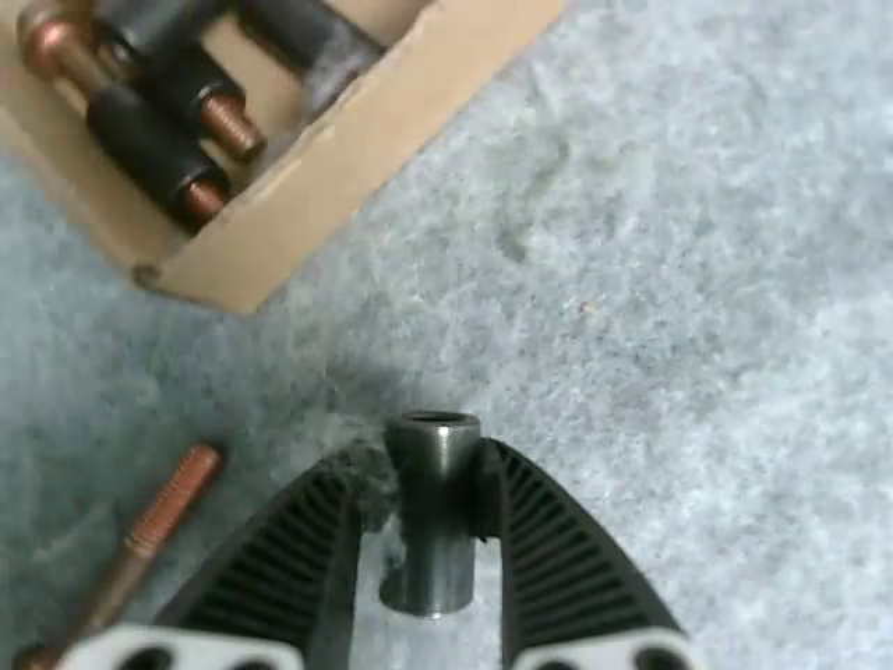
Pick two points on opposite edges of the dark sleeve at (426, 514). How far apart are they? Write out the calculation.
Actual span: about 1.5 cm
Opposite edges: (397, 513), (480, 516)
Apparent span = sqrt((480 - 397)^2 + (516 - 513)^2) = 83 px
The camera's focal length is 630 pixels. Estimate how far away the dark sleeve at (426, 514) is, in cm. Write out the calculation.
Distance = focal length * actual span / apparent span = 630 * 1.5 / 83 = 11.4 cm
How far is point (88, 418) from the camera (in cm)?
16.7
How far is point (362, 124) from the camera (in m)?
0.130
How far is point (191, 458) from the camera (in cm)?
15.8
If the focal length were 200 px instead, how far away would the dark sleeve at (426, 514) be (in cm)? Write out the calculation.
Distance = focal length * actual span / apparent span = 200 * 1.5 / 83 = 3.6 cm
